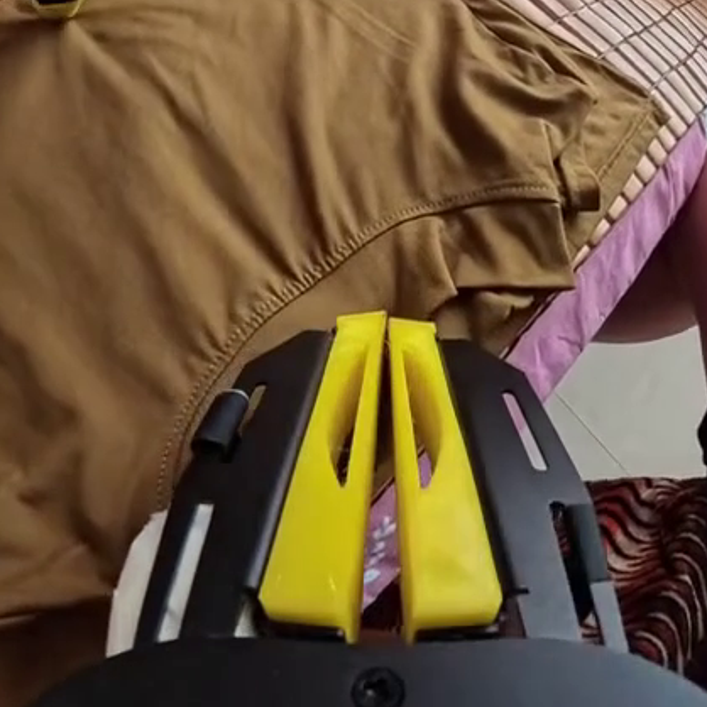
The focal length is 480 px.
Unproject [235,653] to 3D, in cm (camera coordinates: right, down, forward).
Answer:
(-1.5, 3.7, 5.2)

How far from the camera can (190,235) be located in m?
0.17

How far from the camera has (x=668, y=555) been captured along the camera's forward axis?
8.48 inches

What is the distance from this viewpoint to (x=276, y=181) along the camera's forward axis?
0.605 ft

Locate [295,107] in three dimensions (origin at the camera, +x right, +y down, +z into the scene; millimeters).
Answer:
(-28, -109, 194)

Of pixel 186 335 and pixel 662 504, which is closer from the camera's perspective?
pixel 186 335

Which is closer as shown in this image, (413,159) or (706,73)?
(413,159)

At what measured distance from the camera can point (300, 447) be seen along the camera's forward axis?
0.09 metres

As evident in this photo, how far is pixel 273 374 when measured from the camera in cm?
10.1

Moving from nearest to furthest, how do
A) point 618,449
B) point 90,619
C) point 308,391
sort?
point 308,391, point 90,619, point 618,449

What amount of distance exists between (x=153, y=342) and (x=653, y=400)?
1.00 m

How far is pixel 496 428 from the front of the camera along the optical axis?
88mm

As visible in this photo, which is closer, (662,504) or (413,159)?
(413,159)

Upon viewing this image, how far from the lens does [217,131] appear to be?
0.18 meters

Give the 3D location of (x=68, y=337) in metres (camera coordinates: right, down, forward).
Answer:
(-0.103, -0.004, 0.156)

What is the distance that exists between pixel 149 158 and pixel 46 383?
0.10m

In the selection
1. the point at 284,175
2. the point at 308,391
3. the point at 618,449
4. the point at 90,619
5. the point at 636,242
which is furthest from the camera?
the point at 618,449

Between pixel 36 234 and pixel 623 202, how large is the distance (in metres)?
0.28

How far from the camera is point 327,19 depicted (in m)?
0.21

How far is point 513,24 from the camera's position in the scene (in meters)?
0.23

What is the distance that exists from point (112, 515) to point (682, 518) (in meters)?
0.28

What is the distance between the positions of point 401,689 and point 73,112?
23.3cm

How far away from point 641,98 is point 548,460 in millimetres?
279
